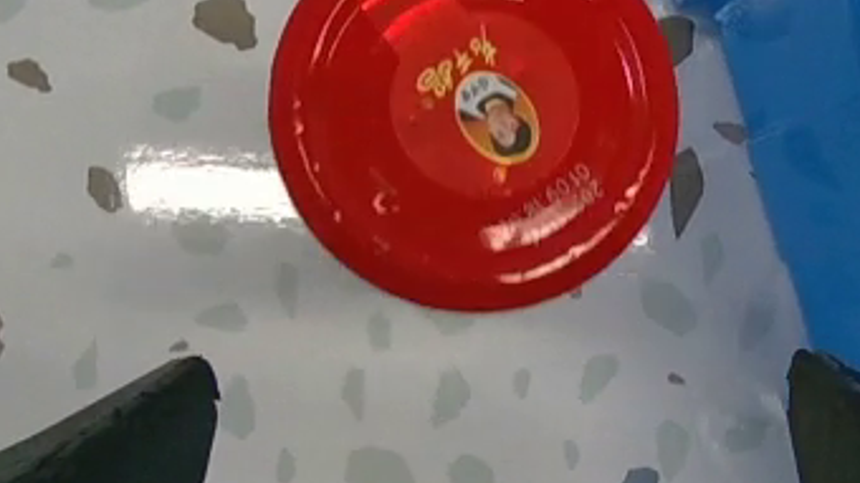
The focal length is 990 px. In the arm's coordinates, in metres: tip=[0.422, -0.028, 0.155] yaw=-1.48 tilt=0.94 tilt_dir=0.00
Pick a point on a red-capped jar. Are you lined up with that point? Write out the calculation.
Red-capped jar: pixel (476, 107)
Going straight down, the gripper lands at: (462, 335)
Error right in the picture ≈ -0.003 m
Error up in the picture ≈ 0.040 m
Picture right, in the arm's axes = (cos(yaw), sin(yaw)) = (cos(-1.48), sin(-1.48)) = (0.091, -0.996)
Picture up, in the arm's axes = (-sin(yaw), cos(yaw)) = (0.996, 0.091)
Move = error right × picture right + error up × picture up = -0.003 × (0.091, -0.996) + 0.040 × (0.996, 0.091) = (0.040, 0.007) m
Target = tip + move = (0.422, -0.028) + (0.040, 0.007) = (0.462, -0.021) m
Length of the move = √(0.040² + 0.007²) = 0.041 m
Lined up (within 0.02 m)? 0.041 ≥ 0.02, so no
